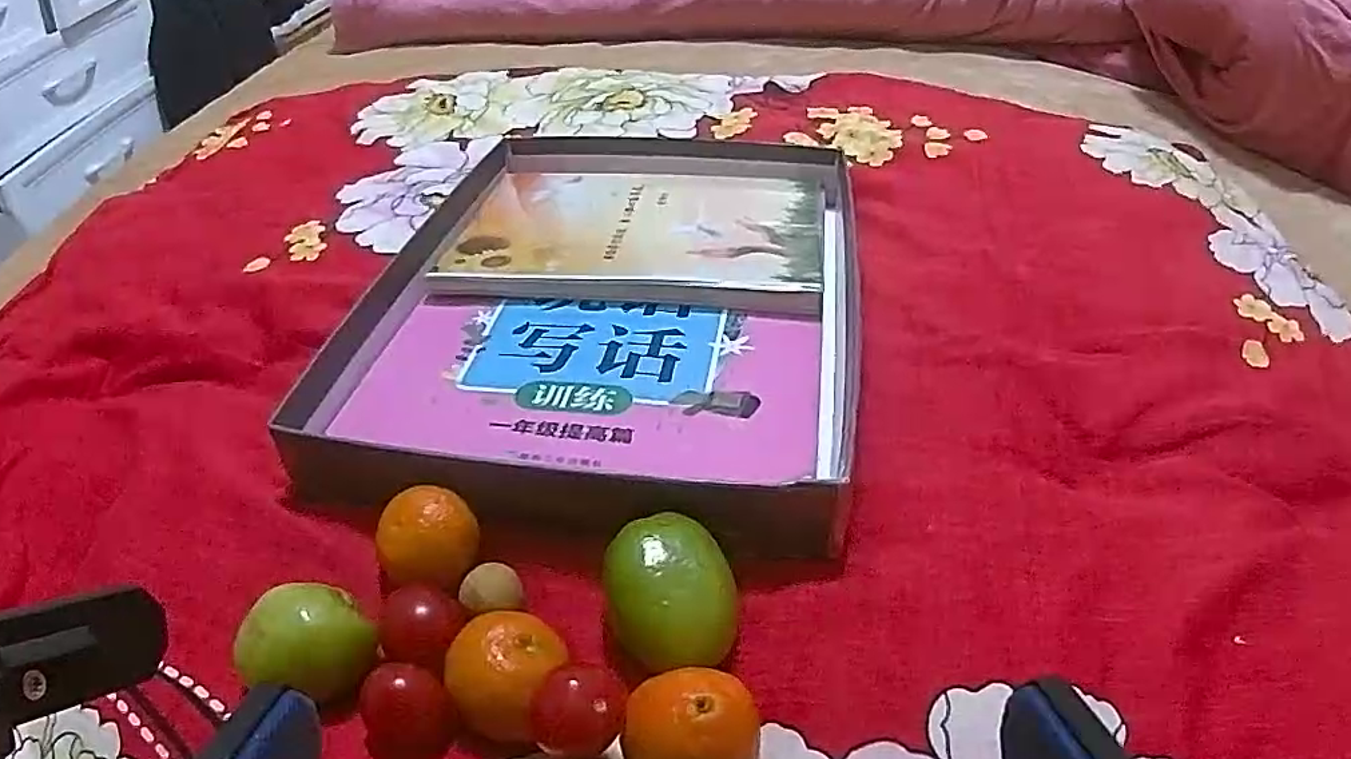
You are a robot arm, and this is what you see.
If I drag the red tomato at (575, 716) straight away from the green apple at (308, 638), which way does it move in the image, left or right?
Right.
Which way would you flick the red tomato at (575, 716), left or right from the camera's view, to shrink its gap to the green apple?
Left.
